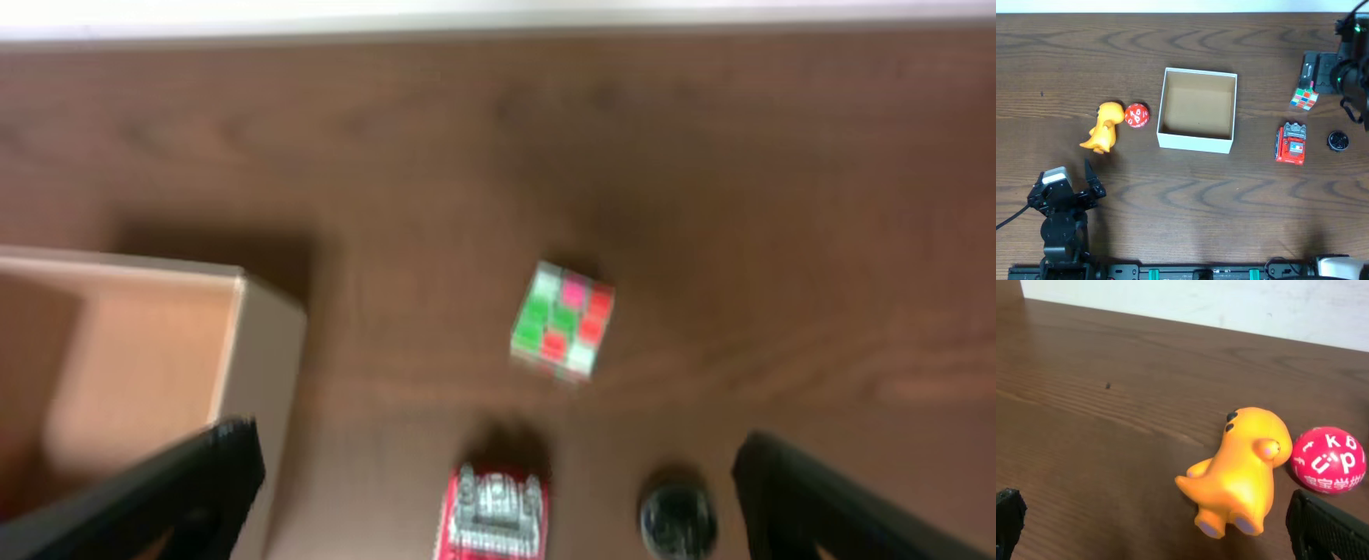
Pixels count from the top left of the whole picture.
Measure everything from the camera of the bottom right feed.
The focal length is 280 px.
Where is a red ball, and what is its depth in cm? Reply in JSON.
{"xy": [1328, 459], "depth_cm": 24.5}
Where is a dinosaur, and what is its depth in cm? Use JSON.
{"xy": [1239, 469], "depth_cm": 21.9}
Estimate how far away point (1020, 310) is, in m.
0.629
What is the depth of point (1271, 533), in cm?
24.5
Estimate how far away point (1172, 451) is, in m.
0.316
